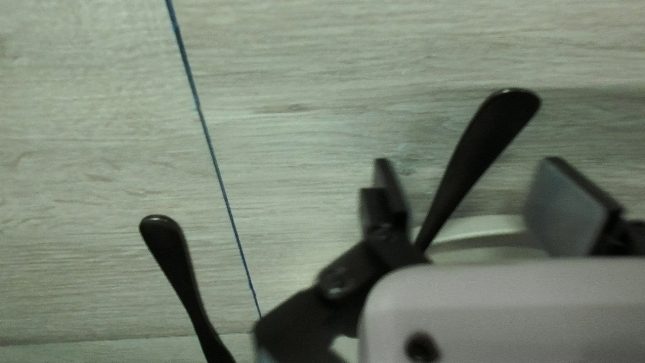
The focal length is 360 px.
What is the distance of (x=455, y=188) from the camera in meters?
0.186

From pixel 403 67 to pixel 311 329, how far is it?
107 mm

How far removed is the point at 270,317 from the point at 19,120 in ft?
0.482

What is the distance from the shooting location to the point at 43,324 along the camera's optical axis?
25.7cm

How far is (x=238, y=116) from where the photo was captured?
0.525 ft

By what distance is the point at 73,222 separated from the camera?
0.197 meters

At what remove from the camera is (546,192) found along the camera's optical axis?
0.143 metres

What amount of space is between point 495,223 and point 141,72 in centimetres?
18.4

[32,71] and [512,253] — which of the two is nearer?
[32,71]

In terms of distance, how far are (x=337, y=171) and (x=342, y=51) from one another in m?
0.059

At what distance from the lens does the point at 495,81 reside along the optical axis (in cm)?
15.3

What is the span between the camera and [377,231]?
11.6cm

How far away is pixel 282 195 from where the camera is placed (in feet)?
0.619

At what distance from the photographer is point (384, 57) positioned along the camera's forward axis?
0.145m

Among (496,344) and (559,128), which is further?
(559,128)

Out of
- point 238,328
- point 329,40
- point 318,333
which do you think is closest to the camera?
point 318,333

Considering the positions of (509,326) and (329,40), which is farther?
(329,40)

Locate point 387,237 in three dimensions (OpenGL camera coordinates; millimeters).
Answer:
(22, -18, -113)

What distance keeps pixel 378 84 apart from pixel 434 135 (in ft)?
0.126

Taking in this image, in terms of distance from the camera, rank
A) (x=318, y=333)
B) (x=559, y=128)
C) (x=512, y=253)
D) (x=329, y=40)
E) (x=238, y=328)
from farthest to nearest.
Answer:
1. (x=238, y=328)
2. (x=512, y=253)
3. (x=559, y=128)
4. (x=329, y=40)
5. (x=318, y=333)

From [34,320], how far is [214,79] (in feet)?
0.770

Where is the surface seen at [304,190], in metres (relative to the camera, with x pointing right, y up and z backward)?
(-0.007, -0.006, -0.187)

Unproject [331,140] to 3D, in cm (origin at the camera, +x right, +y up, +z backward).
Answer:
(0.6, 1.8, -16.9)
